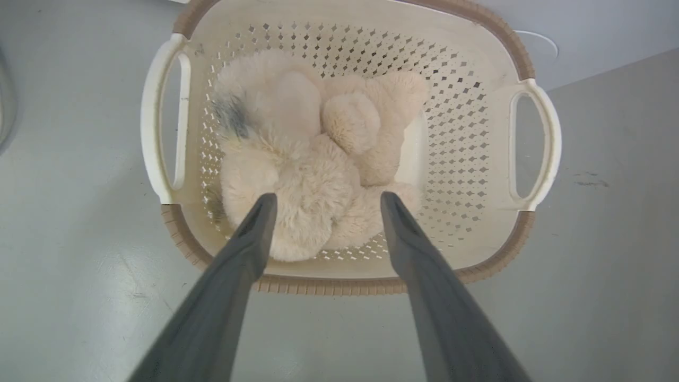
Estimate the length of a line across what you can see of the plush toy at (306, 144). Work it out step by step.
True span: about 14.9 cm
Endpoints: (282, 51), (333, 248)
Span in pixels = sqrt((333 - 282)^2 + (248 - 51)^2) = 203 px
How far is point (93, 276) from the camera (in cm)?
30.2
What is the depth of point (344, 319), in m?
0.352
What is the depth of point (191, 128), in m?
0.197
